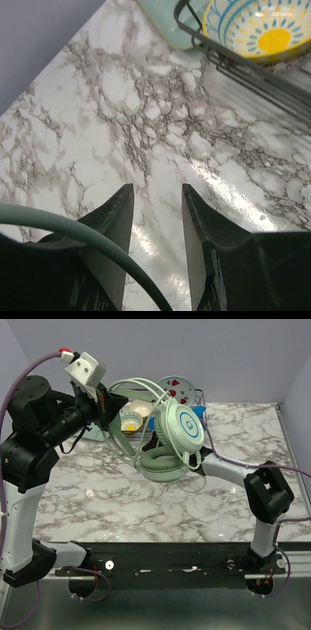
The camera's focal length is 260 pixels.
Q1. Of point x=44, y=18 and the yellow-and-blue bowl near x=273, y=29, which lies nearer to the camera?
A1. the yellow-and-blue bowl near x=273, y=29

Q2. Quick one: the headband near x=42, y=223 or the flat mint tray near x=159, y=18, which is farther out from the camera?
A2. the flat mint tray

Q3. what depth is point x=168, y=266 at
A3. 11.0 in

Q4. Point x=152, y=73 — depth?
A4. 15.4 in

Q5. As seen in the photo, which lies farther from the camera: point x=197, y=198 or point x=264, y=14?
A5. point x=264, y=14

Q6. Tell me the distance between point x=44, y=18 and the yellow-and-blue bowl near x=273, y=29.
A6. 17.5 in

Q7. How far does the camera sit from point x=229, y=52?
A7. 8.0 in

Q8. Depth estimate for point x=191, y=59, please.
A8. 14.4 in

